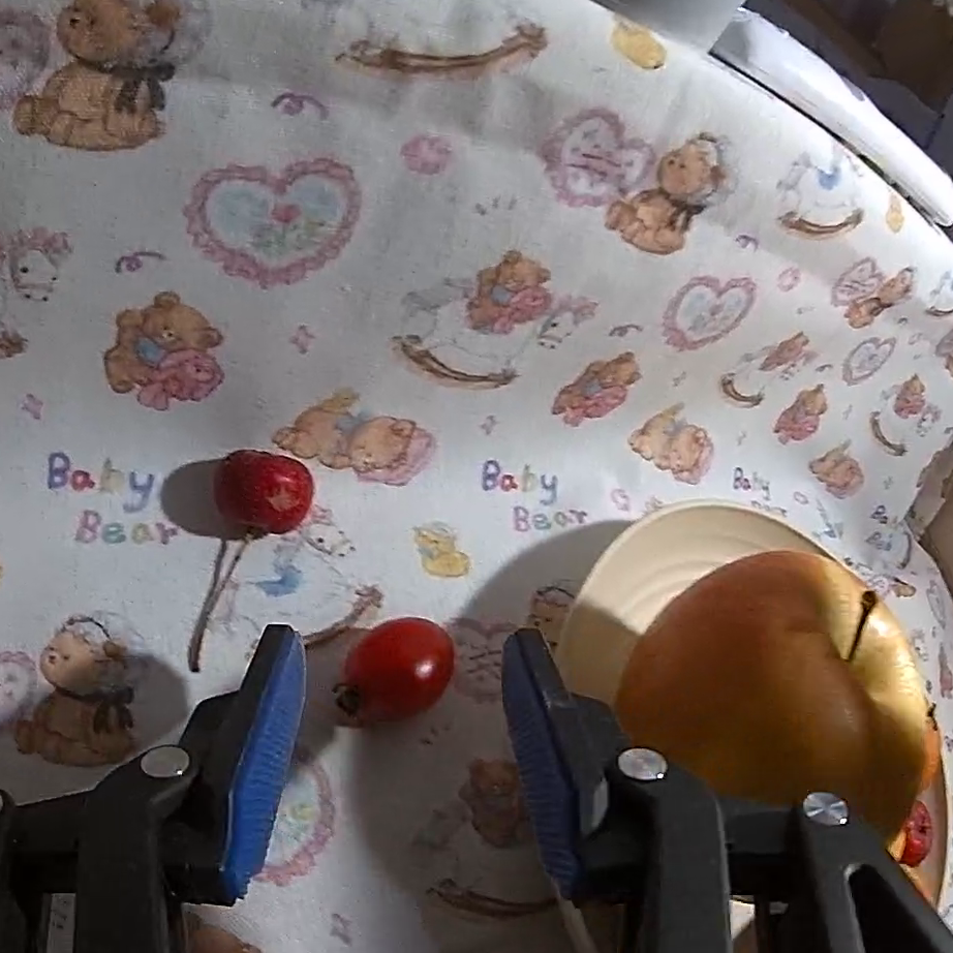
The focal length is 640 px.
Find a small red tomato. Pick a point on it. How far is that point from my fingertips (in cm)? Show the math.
Where the fingertips would meet: at (397, 645), depth ≈ 13.1 cm
Small red tomato: at (400, 671), depth ≈ 14.1 cm
Forward = object depth - fingertip depth = 14.1 - 13.1 = 1.0 cm
Right of the fingertips ≈ 0.1 cm
Down from the fingertips ≈ 0.9 cm
Total distance = sqrt(forward^2 + right^2 + down^2) = sqrt(1.0^2 + 0.1^2 + 0.9^2) = 1.3 cm
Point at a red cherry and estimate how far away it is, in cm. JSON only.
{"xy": [264, 490], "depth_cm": 15.5}
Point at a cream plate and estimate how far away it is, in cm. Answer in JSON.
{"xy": [651, 540], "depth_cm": 18.3}
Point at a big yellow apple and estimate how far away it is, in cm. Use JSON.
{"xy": [765, 679], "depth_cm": 10.1}
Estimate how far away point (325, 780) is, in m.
0.136
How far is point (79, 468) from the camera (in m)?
0.156
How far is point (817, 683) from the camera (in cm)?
9.7
